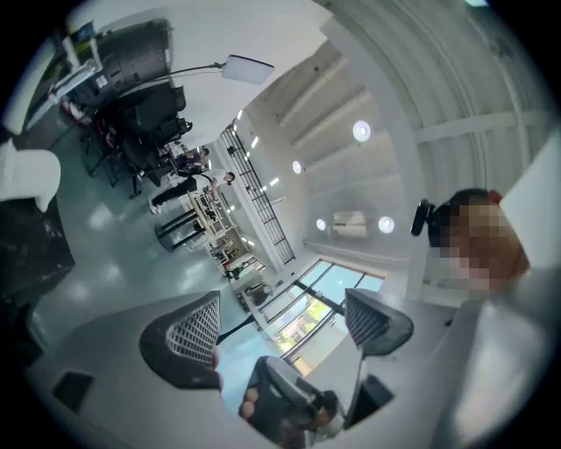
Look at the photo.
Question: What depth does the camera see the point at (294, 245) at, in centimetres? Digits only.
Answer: 782.1

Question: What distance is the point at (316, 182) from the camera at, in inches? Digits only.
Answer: 267.6

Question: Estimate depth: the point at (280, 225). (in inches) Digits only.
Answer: 287.4

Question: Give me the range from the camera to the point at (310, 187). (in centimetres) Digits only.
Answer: 723.9

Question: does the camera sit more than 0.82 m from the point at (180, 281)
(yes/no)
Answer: yes

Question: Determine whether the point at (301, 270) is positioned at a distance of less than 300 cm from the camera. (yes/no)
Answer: no

